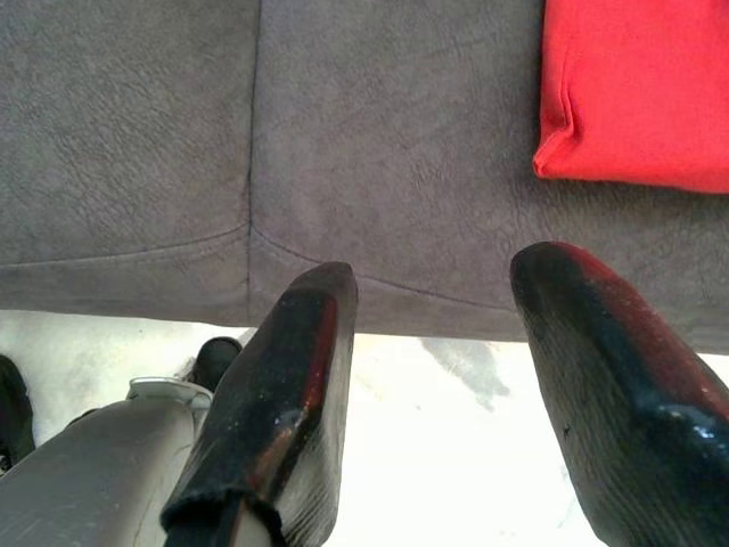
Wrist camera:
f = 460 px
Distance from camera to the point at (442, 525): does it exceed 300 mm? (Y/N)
Y.
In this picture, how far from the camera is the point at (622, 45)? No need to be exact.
Along the camera's viewing axis, the point at (622, 45) is 189 mm out.
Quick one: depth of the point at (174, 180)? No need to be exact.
The photo places the point at (174, 180) at a depth of 223 mm.
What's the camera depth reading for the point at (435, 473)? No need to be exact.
The point at (435, 473) is at a depth of 670 mm.
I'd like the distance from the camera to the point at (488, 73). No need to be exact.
The photo places the point at (488, 73) at a depth of 223 mm.
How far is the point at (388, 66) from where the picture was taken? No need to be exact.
The estimated depth of the point at (388, 66) from the camera is 225 mm.
